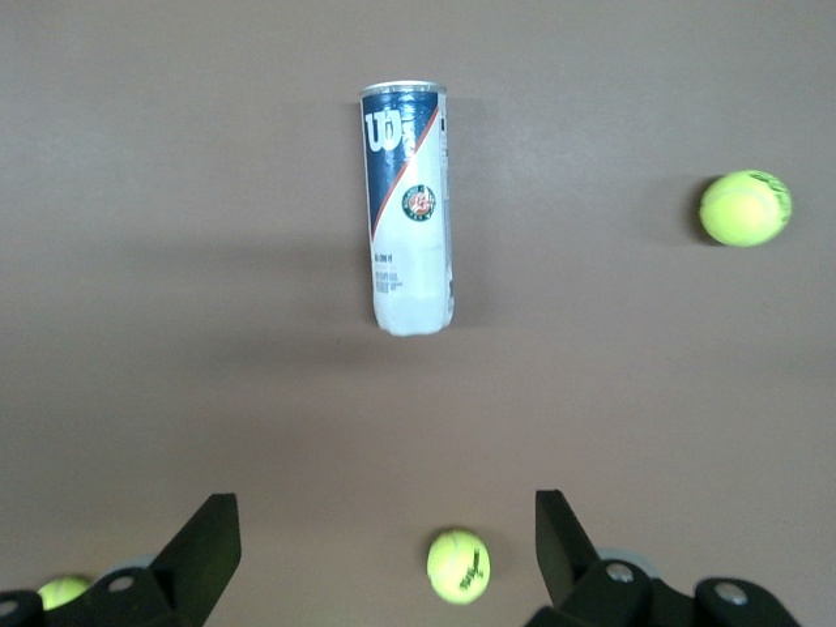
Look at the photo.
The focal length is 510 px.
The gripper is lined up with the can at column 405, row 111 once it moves 0.1 cm to the right and 19.3 cm up.
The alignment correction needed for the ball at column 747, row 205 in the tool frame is 29.1 cm to the right and 12.2 cm up.
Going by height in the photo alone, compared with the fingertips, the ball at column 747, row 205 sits higher.
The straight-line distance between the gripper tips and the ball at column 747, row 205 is 41.9 cm.
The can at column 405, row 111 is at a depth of 40.1 cm.
